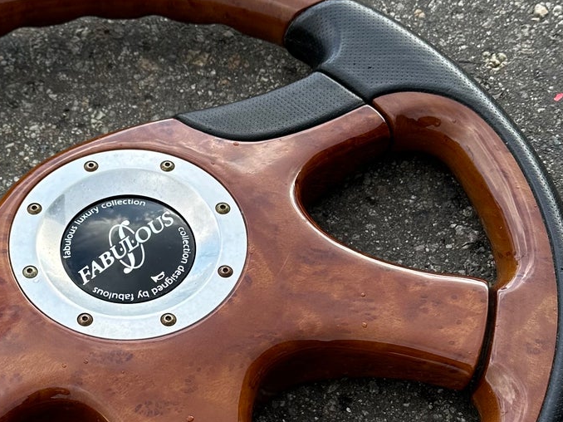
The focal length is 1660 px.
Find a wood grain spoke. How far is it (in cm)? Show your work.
Pixel: (386, 317)
Edge pixels: (287, 293), (484, 341)
Apparent size = sqrt((484 - 287)**2 + (341 - 293)**2) = 203 px
True size ~ 8.4 cm
Depth = focal length * true size / apparent size = 1660 * 8.4 / 203 = 68.7 cm
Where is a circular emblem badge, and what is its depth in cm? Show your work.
Pixel: (127, 248)
Edge pixels: (61, 251), (193, 247)
Apparent size = sqrt((193 - 61)**2 + (251 - 247)**2) = 132 px
True size ~ 5.7 cm
Depth = focal length * true size / apparent size = 1660 * 5.7 / 132 = 71.7 cm
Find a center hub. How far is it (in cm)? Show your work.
Pixel: (127, 244)
Edge pixels: (7, 247), (247, 244)
Apparent size = sqrt((247 - 7)**2 + (247 - 244)**2) = 240 px
True size ~ 10.3 cm
Depth = focal length * true size / apparent size = 1660 * 10.3 / 240 = 71.2 cm
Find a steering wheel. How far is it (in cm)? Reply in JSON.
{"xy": [149, 350], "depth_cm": 68.0}
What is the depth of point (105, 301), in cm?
69.7
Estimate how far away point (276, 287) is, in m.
0.70
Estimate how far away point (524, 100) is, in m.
0.83
